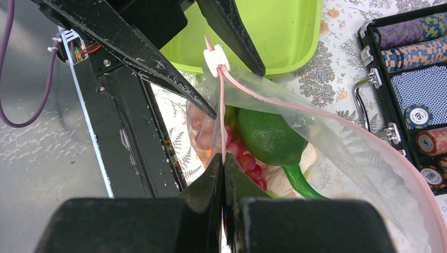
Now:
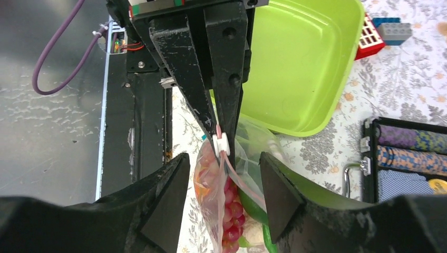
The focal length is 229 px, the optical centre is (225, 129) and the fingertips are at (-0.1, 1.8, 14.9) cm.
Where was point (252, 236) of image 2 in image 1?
[279, 187]
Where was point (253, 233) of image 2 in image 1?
[278, 183]
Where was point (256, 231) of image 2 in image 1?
[280, 179]
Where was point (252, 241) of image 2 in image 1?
[280, 191]
